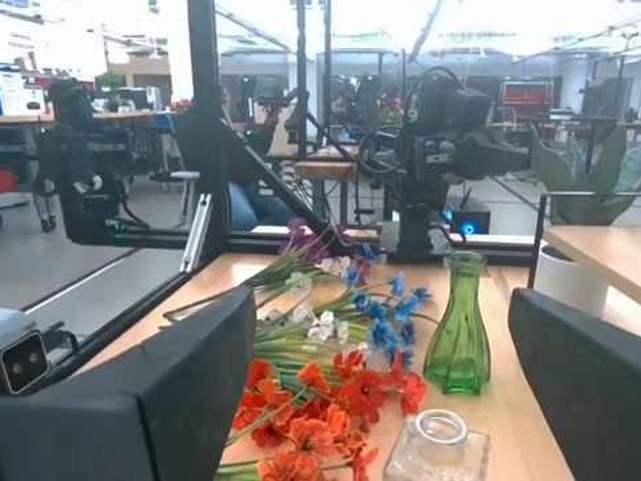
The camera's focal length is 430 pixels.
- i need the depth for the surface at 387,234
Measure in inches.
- about 31.5 in
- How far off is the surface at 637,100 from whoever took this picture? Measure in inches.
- about 136.5 in
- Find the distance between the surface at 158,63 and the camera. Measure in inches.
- about 162.7 in
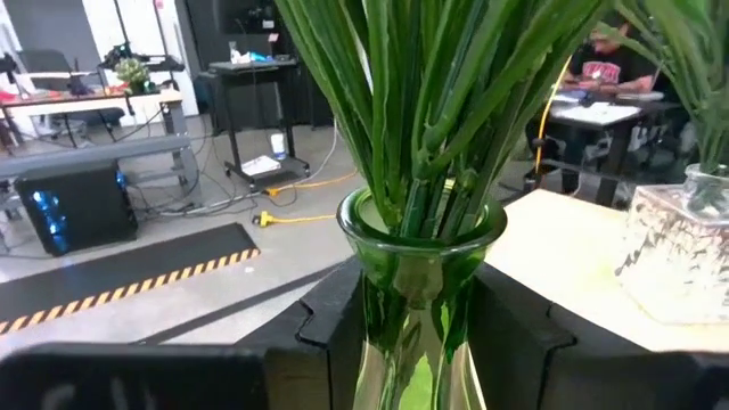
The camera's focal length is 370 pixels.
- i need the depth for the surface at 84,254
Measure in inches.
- about 92.3 in
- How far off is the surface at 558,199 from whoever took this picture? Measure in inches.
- about 15.1 in
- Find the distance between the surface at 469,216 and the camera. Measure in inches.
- about 3.0 in
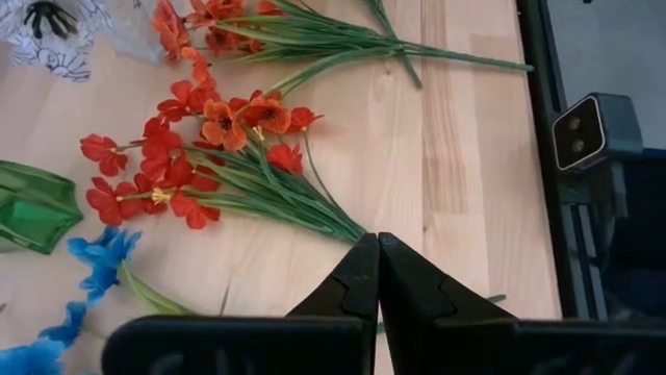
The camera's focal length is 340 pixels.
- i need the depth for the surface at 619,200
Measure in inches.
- about 8.4 in
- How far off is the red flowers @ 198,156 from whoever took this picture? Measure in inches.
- about 9.7 in
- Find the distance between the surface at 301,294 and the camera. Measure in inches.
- about 9.0 in
